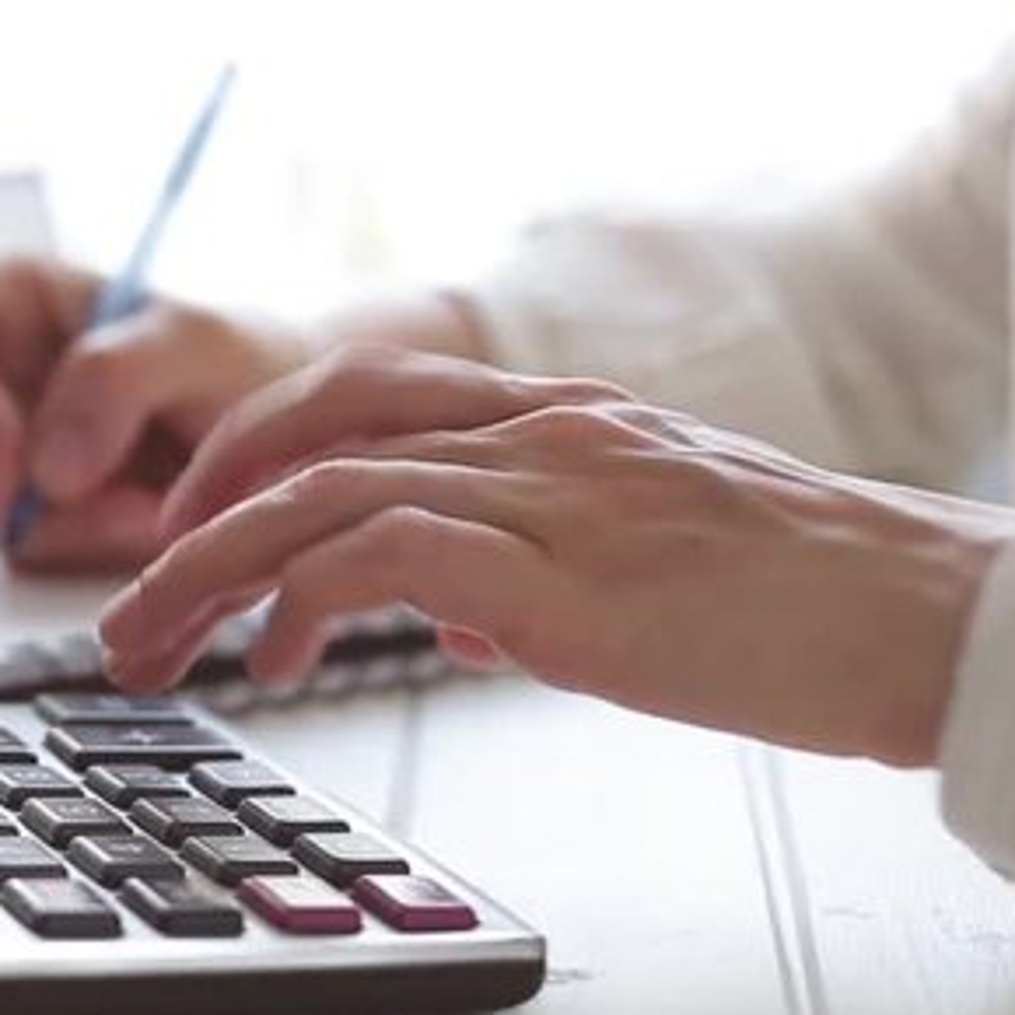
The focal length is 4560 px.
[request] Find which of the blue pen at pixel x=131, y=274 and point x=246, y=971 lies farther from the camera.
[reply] blue pen at pixel x=131, y=274
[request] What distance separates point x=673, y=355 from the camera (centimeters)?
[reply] 95.9
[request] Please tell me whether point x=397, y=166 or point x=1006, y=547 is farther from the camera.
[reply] point x=397, y=166
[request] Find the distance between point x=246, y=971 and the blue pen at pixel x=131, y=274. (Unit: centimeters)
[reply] 33.3
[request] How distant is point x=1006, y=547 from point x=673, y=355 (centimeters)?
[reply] 27.7
